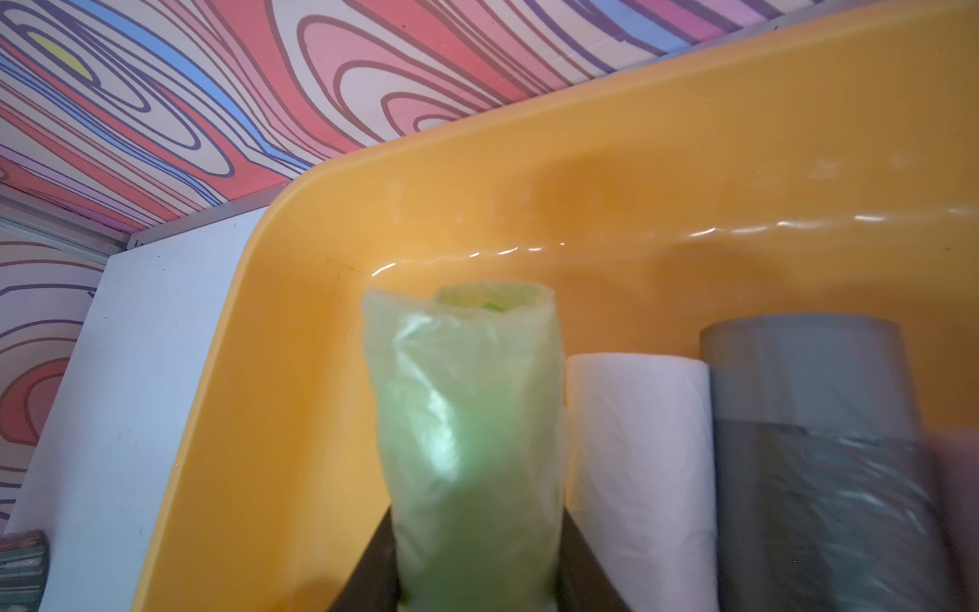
**vertical gripper-frame offset to the storage box @ (x=635, y=184)? Reply in plain English.**
About 2.6 inches up.

**Is the storage box @ (x=635, y=184) on the left or right of the gripper as seen in the photo? Reply in plain English.**
right

**What distance along the pointing axis separates the jaws from the storage box @ (x=635, y=184)? Reply in plain English.**
3.2 inches in the pointing direction.

